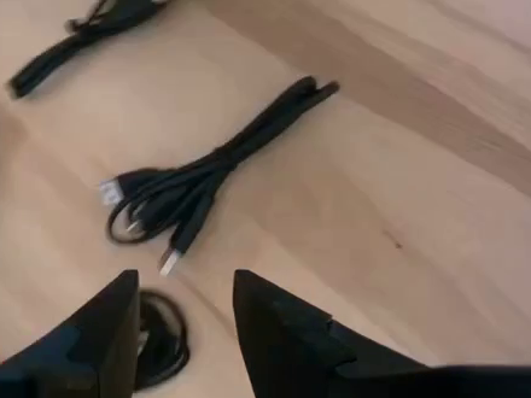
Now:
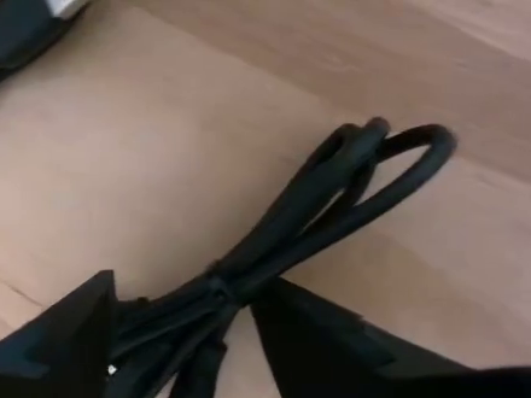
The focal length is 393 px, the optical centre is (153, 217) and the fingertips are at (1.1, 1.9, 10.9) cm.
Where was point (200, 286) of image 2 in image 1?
[207, 159]
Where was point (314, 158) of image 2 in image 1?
[279, 95]
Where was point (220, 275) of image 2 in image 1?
[218, 153]
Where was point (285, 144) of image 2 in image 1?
[265, 88]
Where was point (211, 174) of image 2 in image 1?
[223, 102]
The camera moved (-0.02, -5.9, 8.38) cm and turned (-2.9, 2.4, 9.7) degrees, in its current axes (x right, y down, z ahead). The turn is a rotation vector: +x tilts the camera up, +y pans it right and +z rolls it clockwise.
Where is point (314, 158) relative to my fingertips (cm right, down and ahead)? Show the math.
Match in image 1: (279, 95)
Lens distortion: small
Without the rotation = (279, 95) rotated by (2.9, -2.4, -9.7) degrees = (239, 56)
Disparity in y = 56 − 158 = -102 px
Pixels from centre = 56 − 217 = -161 px
Depth = (focal length × move down − pixels from centre × move ahead) ÷ disparity = (393 × (-5.9) − (-161) × 8.38) ÷ (-102) = (-2318.7 − (-1349.18)) ÷ (-102) = -969.52 ÷ (-102) = 9.5 cm
Right of the camera = (x − centre x) × depth ÷ focal length = (314 − 153) × 9.5 ÷ 393 = 3.9 cm
Down from the camera = (y − centre y) × depth ÷ focal length = (158 − 217) × 9.5 ÷ 393 = -1.4 cm
From the fingertips = (right, down, depth) − fingertips = (3.9, -1.4, 9.5) − (1.1, 1.9, 10.9) = (2.8, -3.3, -1.4) cm
Between the fingers? no
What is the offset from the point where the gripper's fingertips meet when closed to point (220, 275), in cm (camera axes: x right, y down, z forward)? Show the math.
Match in image 1: (218, 153)
Lens distortion: small
Without the rotation = (218, 153) rotated by (2.9, -2.4, -9.7) degrees = (188, 124)
Disparity in y = 124 − 275 = -151 px
Pixels from centre = 124 − 217 = -93 px
Depth = (focal length × move down − pixels from centre × move ahead) ÷ disparity = (393 × (-5.9) − (-93) × 8.38) ÷ (-151) = (-2318.7 − (-779.34)) ÷ (-151) = -1539.36 ÷ (-151) = 10.2 cm
Right of the camera = (x − centre x) × depth ÷ focal length = (220 − 153) × 10.2 ÷ 393 = 1.7 cm
Down from the camera = (y − centre y) × depth ÷ focal length = (275 − 217) × 10.2 ÷ 393 = 1.5 cm
From the fingertips = (right, down, depth) − fingertips = (1.7, 1.5, 10.2) − (1.1, 1.9, 10.9) = (0.6, -0.4, -0.7) cm
Between the fingers? yes
